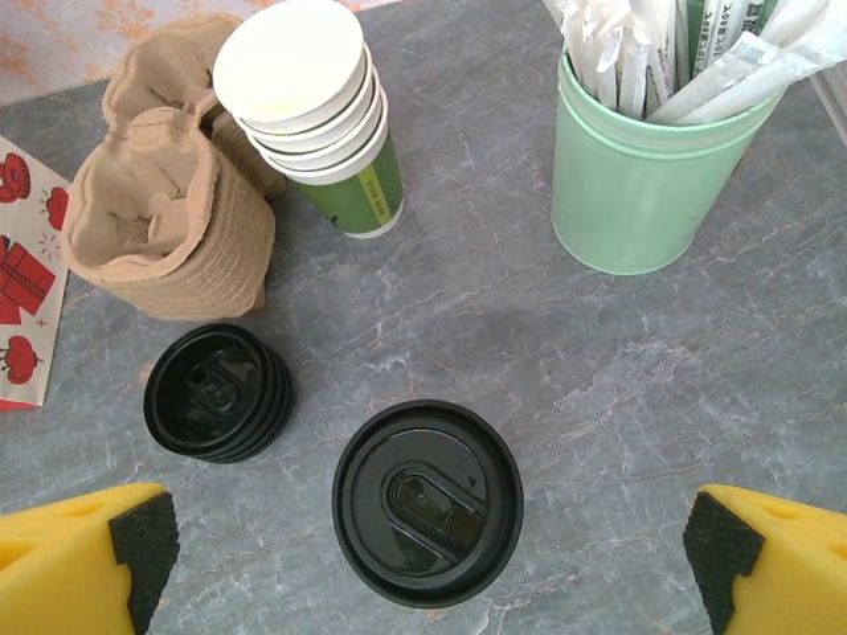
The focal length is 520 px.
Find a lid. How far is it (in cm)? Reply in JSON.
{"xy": [428, 492], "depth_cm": 22.7}
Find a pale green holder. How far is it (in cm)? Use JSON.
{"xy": [637, 184], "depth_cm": 27.5}
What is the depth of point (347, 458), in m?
0.24
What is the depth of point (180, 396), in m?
0.36
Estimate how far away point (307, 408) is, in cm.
38.1
